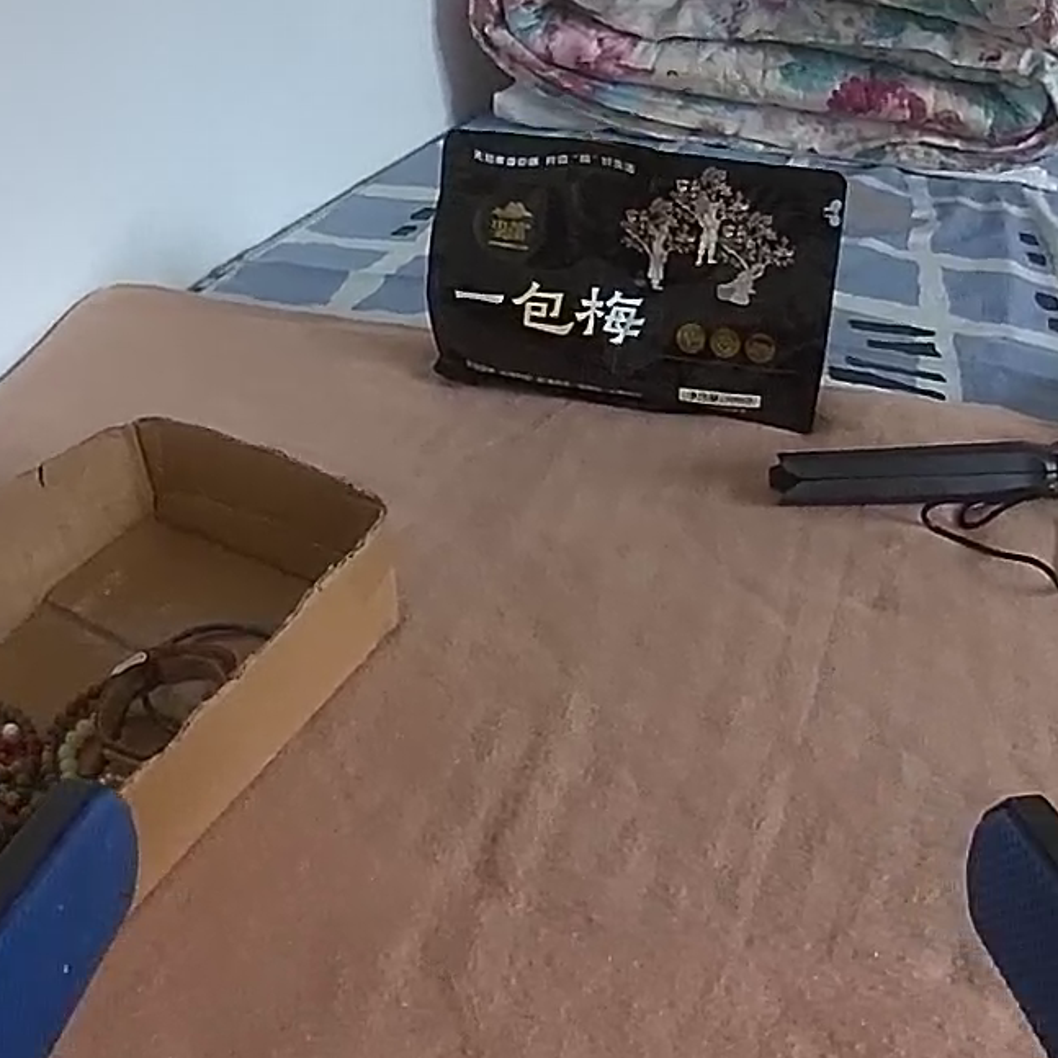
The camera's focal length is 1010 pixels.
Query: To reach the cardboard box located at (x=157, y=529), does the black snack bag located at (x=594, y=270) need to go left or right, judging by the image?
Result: Left.
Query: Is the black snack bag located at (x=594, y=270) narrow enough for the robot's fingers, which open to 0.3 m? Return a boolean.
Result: True
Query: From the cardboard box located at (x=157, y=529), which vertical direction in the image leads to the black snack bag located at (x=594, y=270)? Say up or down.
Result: Up.
